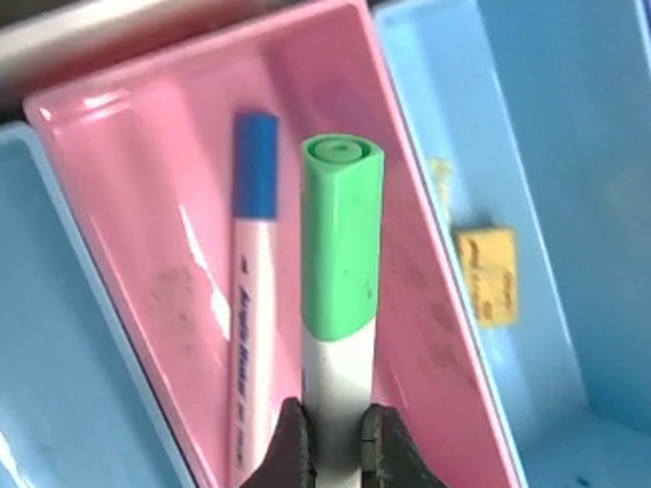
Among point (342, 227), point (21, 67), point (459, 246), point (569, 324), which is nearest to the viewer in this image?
point (342, 227)

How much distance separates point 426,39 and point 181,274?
0.354ft

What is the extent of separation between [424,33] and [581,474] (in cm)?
15.6

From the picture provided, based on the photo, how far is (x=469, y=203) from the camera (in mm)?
268

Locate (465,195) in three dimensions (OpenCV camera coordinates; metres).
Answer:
(0.047, -0.016, 0.267)

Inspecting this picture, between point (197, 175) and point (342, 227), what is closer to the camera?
point (342, 227)

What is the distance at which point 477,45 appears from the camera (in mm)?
265

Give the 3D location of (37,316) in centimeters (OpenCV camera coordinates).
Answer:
(-8.1, 2.1, 22.4)

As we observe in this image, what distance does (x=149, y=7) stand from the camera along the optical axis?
5.90 inches

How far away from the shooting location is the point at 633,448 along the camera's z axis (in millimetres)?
262

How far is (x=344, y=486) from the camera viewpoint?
0.129 m

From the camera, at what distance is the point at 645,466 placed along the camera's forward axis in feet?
0.820

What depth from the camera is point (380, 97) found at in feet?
0.599

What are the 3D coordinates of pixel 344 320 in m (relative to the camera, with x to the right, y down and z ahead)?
(0.003, 0.012, 0.122)

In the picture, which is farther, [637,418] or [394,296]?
[637,418]

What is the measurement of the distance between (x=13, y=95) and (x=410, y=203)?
0.304 feet

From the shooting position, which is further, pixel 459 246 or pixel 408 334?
pixel 459 246

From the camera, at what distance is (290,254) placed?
241 millimetres

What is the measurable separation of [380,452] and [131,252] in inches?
5.42

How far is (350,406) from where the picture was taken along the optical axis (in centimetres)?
12.8

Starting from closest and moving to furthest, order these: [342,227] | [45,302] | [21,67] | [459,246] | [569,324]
[342,227], [21,67], [45,302], [459,246], [569,324]

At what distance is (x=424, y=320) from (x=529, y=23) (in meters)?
0.099

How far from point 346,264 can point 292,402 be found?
3.9cm
